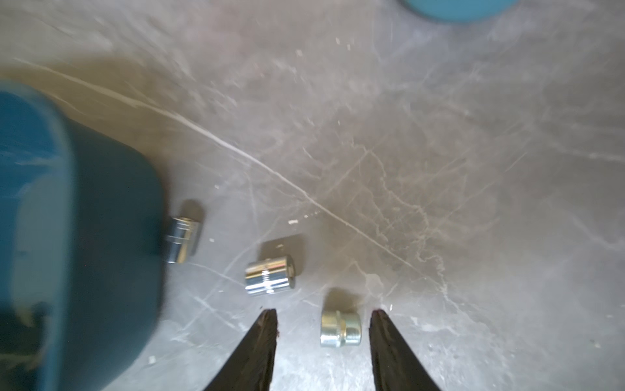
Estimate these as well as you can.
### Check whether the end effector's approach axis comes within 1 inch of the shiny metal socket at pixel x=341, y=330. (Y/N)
N

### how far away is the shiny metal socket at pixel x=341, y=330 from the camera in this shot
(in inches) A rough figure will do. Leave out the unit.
5

